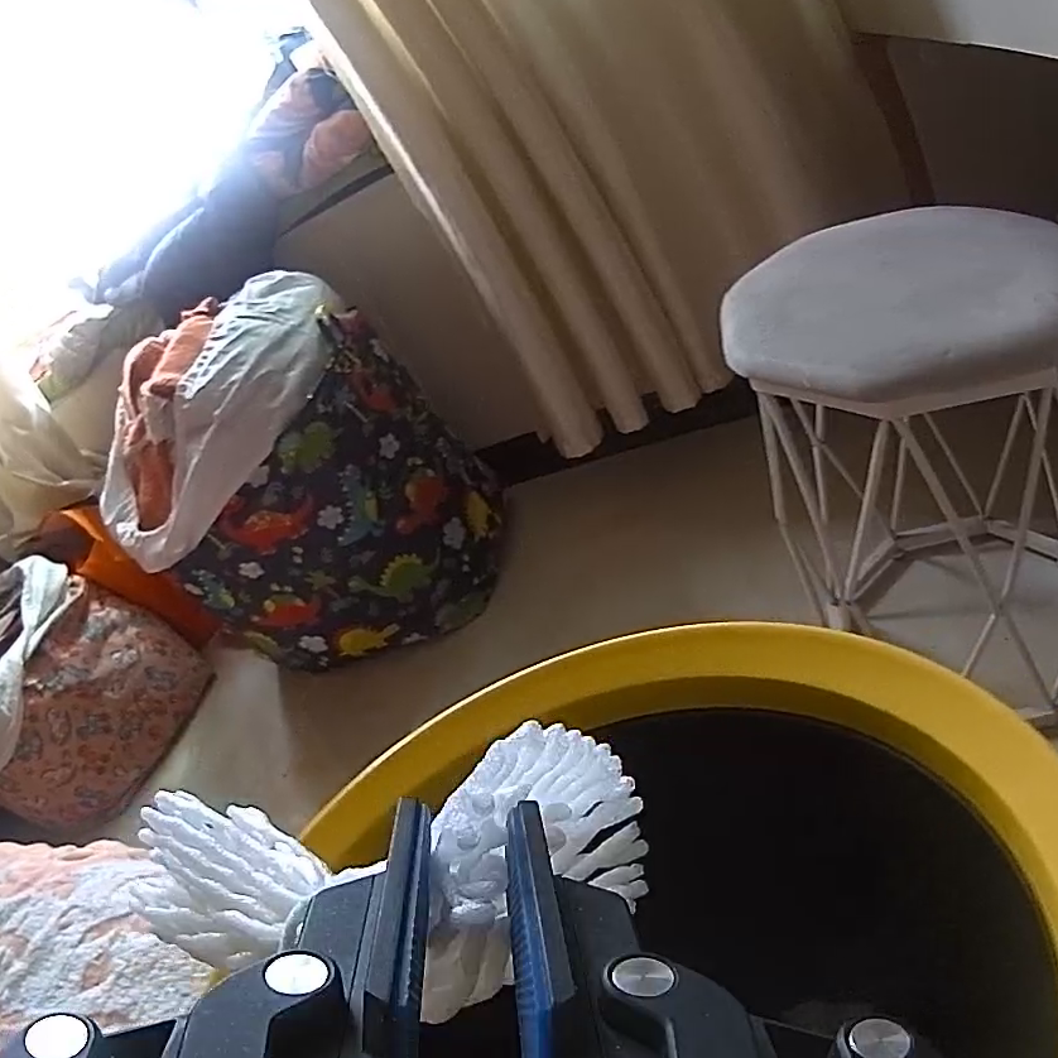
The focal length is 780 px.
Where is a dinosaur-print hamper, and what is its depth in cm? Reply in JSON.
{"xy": [356, 543], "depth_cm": 111.3}
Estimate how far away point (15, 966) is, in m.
0.32
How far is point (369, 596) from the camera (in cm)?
116.8
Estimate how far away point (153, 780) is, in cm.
140.0
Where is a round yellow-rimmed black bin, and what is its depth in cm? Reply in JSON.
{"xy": [917, 725], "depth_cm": 17.7}
